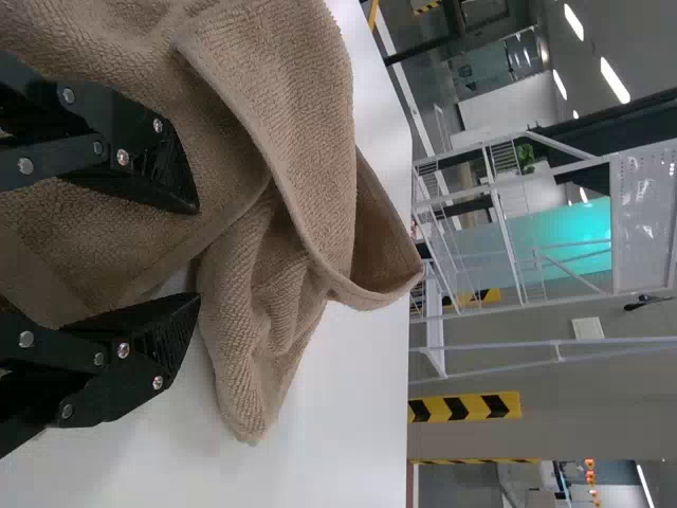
What distance separates the spot at pixel column 619, row 48 from the camera in centimeters? Around 581 cm.
Which object lies further away from the lens, the spot at pixel column 127, row 439 or the spot at pixel column 279, row 415? The spot at pixel column 279, row 415.
Determine whether the spot at pixel column 595, row 274 is positioned at a distance of less than 300 cm from the camera. Reply YES or NO. YES.
